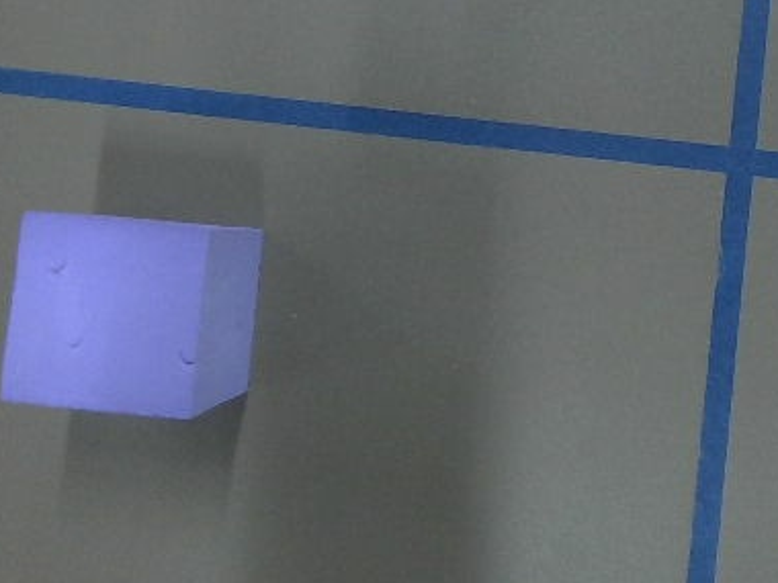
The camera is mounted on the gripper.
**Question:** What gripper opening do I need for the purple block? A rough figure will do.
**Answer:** 8 cm

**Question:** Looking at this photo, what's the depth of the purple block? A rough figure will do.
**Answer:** 30 cm

